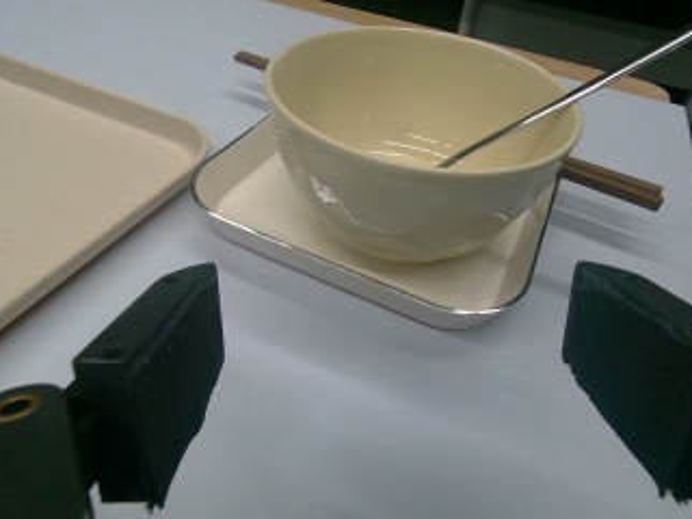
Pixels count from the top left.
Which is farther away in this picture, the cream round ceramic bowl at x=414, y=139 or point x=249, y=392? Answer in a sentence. The cream round ceramic bowl at x=414, y=139 is farther.
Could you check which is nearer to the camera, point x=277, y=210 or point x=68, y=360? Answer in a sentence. The closer one is point x=68, y=360.
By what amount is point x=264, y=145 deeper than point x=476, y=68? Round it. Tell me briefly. Estimated 0.03 meters.
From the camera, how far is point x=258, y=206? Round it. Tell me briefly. Approximately 0.23 meters.
